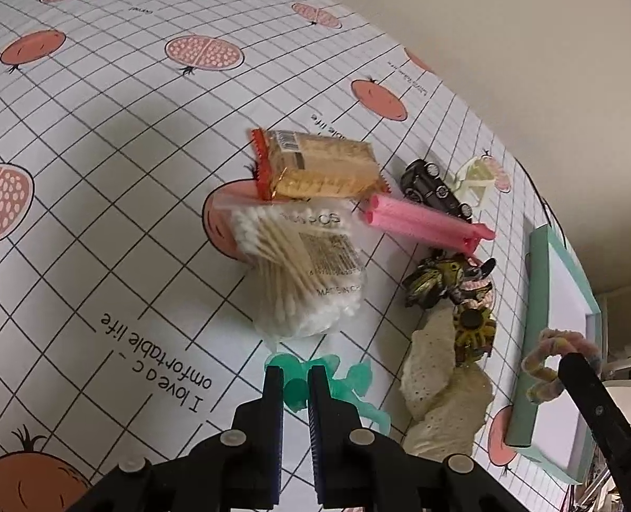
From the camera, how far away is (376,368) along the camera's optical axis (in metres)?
0.194

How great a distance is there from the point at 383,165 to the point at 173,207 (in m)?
0.177

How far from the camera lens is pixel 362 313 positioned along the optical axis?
20.4cm

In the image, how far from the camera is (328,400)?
9.3 centimetres

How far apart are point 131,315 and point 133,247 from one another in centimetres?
3.8

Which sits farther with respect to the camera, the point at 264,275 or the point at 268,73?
the point at 268,73

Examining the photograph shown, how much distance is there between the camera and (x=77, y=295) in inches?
5.20

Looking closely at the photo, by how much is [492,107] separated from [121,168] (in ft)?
1.893

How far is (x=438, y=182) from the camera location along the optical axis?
0.248 metres

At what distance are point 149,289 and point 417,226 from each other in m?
0.177

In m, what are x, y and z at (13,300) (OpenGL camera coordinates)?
(-0.157, -0.018, -0.113)

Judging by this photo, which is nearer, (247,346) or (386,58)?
(247,346)

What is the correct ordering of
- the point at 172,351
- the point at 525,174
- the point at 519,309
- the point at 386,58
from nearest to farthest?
the point at 172,351, the point at 519,309, the point at 386,58, the point at 525,174

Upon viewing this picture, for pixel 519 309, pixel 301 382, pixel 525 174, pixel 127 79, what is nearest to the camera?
pixel 301 382

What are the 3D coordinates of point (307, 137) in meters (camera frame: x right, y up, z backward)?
(-0.004, 0.080, -0.207)

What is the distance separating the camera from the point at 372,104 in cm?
30.6

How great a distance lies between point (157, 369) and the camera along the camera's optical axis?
0.139 m

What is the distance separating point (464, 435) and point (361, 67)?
373 mm

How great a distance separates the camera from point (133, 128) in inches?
7.09

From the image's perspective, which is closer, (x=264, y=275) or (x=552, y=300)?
(x=264, y=275)

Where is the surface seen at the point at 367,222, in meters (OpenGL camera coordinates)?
(0.038, 0.025, -0.236)

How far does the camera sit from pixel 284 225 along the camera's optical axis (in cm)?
16.9

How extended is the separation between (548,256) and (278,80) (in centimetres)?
35.6
